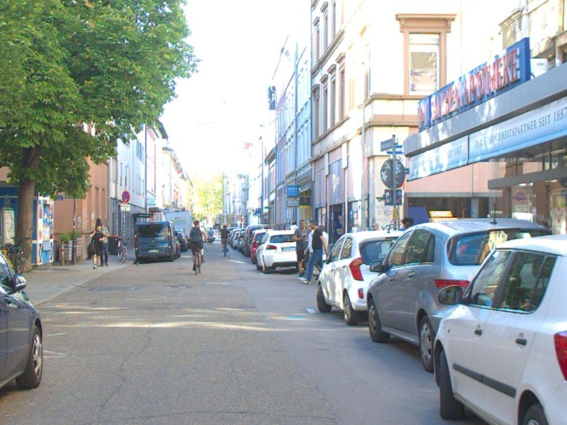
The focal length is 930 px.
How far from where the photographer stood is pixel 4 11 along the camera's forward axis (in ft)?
58.5

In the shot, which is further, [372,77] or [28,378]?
[372,77]

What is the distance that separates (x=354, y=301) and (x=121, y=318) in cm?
402

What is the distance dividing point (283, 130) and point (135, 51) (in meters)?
48.9

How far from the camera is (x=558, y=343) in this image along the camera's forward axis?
5169mm

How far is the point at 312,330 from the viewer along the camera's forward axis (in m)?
14.3

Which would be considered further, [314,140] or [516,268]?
[314,140]

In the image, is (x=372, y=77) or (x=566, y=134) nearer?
(x=566, y=134)

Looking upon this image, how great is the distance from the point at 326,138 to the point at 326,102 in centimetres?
206

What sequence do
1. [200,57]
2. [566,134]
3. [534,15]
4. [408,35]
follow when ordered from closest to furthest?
[566,134] → [534,15] → [200,57] → [408,35]

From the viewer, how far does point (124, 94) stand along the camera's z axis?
26993mm

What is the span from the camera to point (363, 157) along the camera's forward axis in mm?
33113

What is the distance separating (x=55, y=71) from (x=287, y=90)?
4655cm

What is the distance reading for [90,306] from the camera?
60.1 ft

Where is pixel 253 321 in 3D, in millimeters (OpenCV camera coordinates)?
(-502, 1740, 15509)

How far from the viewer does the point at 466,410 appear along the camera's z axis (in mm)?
7566

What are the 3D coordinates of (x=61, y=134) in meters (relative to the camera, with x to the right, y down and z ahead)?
(-6.20, -2.08, 25.63)

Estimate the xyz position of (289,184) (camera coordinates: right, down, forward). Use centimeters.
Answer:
(45, -196, 6782)

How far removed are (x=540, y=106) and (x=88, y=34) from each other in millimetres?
18097

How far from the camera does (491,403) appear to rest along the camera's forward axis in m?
6.40

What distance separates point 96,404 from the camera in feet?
26.5

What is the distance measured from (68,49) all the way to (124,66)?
204 cm

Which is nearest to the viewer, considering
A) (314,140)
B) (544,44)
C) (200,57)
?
(544,44)
